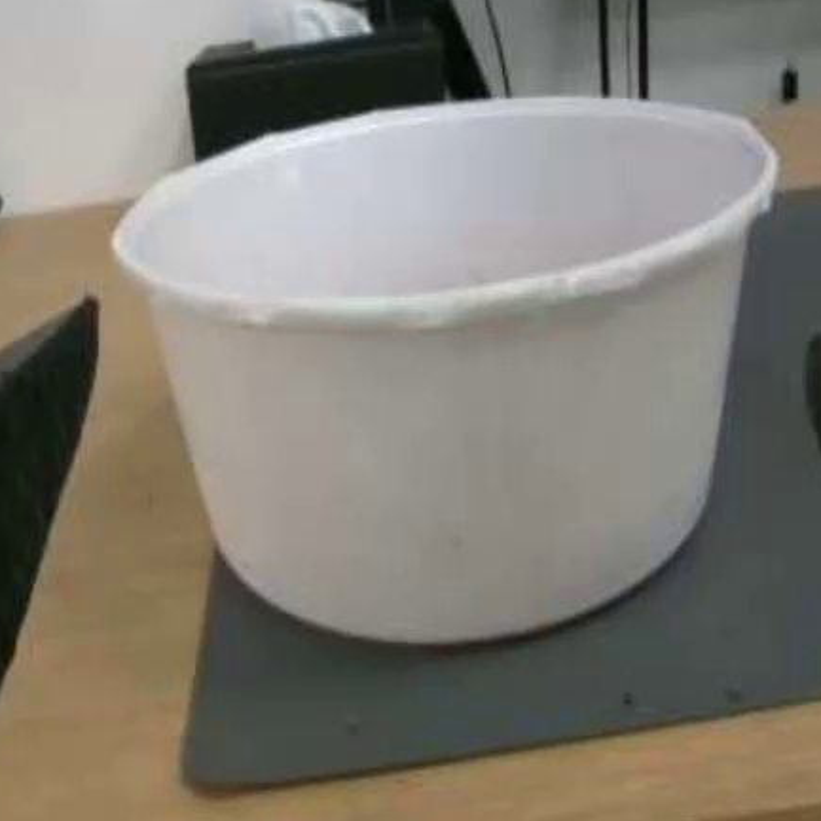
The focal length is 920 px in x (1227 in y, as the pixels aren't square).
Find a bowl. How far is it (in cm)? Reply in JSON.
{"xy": [456, 359], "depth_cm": 23.3}
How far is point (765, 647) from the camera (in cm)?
26.3
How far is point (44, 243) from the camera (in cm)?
74.4
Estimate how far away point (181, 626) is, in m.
0.312
